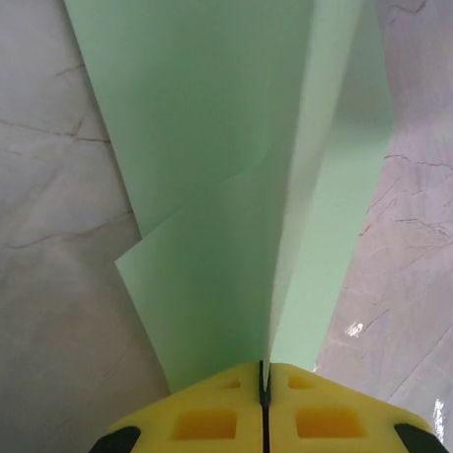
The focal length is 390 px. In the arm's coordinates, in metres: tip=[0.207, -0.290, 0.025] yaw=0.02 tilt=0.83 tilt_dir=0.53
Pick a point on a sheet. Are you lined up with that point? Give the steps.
Sheet: at (238, 147)
Going straight down, the gripper lands at: (238, 372)
Error right in the image ≈ 0.001 m
Error up in the image ≈ 0.057 m
Image right, in the arm's axes = (cos(yaw), sin(yaw)) = (cos(0.02), sin(0.02)) = (1.000, 0.020)
Image up, in the arm's axes = (-sin(yaw), cos(yaw)) = (-0.020, 1.000)
Move = error right × image right + error up × image up = 0.001 × (1.000, 0.020) + 0.057 × (-0.020, 1.000) = (0.000, 0.057) m
New position = tip + move = (0.207, -0.290) + (0.000, 0.057) = (0.207, -0.233) m
Length of the move = √(0.000² + 0.057²) = 0.057 m
Lined up (within 0.02 m)? 0.057 ≥ 0.02, so no
